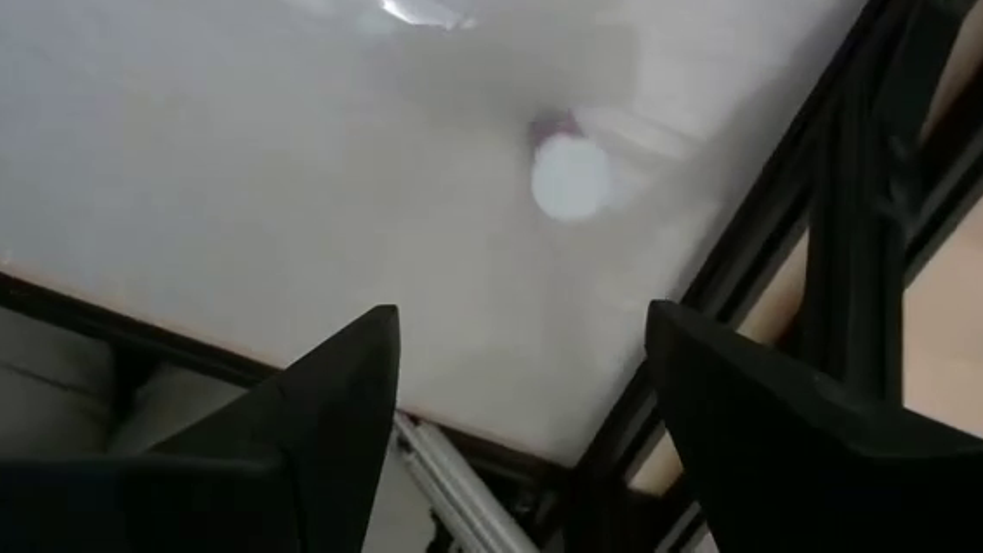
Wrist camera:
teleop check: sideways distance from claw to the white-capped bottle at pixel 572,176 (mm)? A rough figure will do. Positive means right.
18
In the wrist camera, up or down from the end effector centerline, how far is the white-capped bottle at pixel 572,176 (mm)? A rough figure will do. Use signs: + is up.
11
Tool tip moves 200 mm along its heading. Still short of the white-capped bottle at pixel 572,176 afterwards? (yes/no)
No.
